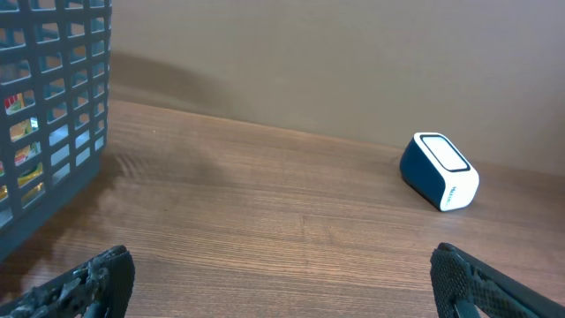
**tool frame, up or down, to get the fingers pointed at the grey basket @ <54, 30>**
Up

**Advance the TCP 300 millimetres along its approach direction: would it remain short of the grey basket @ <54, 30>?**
No

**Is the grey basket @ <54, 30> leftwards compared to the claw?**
Yes

